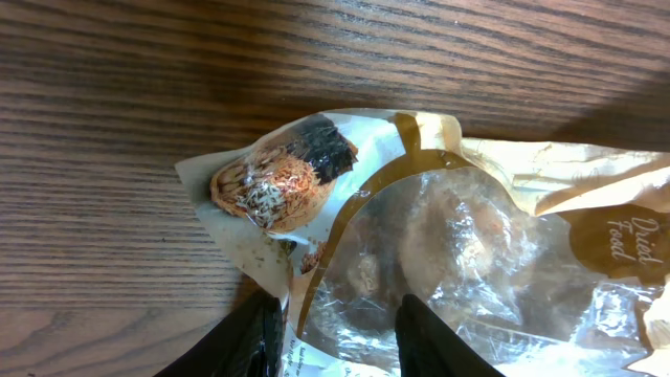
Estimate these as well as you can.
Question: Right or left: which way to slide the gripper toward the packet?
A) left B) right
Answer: B

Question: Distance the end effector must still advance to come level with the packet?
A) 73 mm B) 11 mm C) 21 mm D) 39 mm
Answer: C

